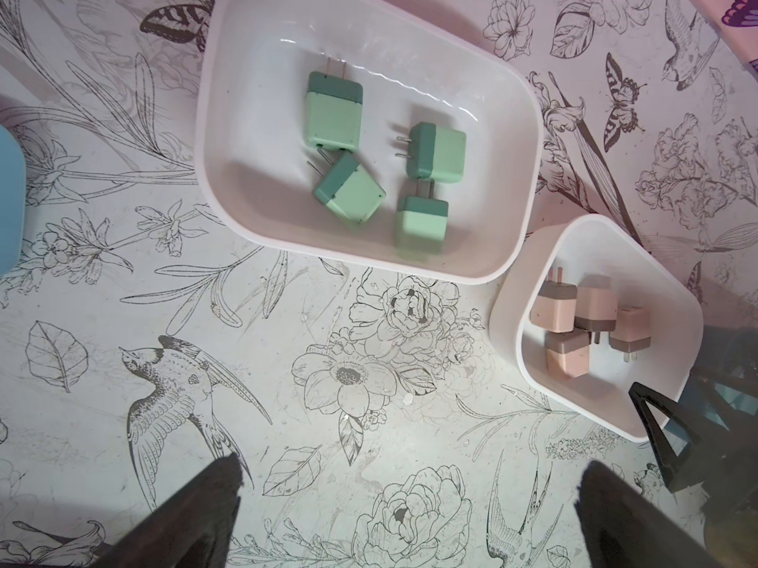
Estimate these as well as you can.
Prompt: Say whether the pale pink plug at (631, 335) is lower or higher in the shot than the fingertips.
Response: higher

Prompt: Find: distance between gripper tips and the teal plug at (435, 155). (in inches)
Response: 9.9in

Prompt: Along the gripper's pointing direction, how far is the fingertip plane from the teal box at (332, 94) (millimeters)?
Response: 230mm

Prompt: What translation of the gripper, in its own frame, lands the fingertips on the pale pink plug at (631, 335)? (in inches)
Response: right: 10.2in, then down: 5.8in, then forward: 10.8in

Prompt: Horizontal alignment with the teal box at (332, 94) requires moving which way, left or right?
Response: left

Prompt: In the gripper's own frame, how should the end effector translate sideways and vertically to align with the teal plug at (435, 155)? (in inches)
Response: right: 0.8in, then up: 1.8in

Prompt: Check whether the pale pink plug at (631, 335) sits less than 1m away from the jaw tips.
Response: yes

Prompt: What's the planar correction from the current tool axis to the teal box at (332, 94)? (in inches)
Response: left: 2.3in, then up: 3.5in

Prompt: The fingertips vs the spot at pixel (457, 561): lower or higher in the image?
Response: higher

